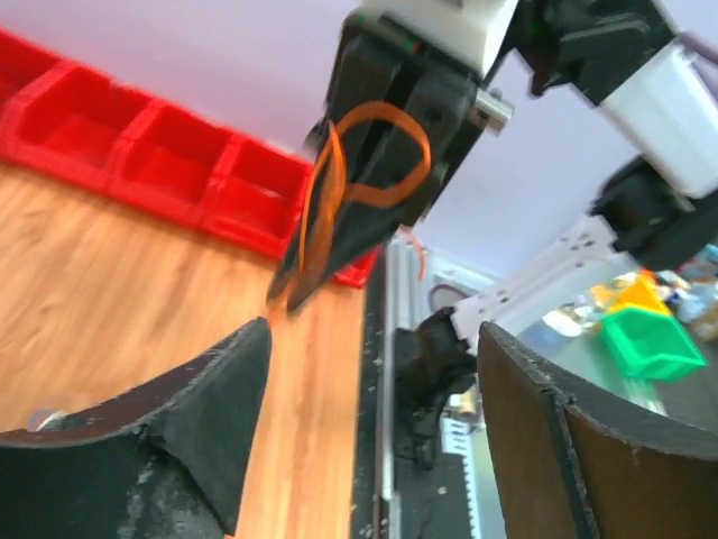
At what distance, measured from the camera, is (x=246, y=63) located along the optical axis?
2.231 feet

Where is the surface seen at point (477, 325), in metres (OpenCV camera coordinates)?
(0.135, 0.063, 0.547)

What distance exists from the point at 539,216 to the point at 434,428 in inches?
16.51

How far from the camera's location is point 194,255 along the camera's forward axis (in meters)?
0.66

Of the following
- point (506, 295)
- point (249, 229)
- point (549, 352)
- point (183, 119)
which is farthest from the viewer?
point (549, 352)

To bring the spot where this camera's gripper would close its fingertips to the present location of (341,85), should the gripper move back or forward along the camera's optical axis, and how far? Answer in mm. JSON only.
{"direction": "forward", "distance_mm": 47}

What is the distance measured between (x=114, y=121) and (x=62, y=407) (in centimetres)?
44.4

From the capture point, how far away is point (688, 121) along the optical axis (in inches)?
13.04

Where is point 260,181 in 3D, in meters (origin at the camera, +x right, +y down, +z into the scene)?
(-0.159, -0.143, 0.794)

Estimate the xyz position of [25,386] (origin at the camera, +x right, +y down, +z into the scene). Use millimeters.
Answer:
(-318, 112, 468)

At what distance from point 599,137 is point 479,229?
241 mm

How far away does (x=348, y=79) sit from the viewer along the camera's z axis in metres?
0.19

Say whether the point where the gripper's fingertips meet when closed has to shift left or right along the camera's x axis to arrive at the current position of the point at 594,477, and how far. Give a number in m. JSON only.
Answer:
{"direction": "right", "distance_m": 0.030}

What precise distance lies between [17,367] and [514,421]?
1.717ft

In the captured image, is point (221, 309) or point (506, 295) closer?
point (506, 295)

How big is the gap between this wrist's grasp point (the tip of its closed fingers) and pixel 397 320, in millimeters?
599

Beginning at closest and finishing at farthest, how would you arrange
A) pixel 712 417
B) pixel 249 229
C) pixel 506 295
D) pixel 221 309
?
pixel 506 295
pixel 221 309
pixel 249 229
pixel 712 417

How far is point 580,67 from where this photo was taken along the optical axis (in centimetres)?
26.6

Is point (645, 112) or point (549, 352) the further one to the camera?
point (549, 352)

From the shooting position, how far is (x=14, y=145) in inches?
23.31

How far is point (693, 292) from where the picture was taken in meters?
3.18

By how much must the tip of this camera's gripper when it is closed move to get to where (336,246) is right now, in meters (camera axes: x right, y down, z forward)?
(-0.014, -0.029, 0.068)

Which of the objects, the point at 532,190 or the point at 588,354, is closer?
the point at 532,190

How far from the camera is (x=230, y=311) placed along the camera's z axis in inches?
24.65

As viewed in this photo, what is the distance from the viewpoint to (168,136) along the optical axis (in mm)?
747

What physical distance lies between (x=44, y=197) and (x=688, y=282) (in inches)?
150.55

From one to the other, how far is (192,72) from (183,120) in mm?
72
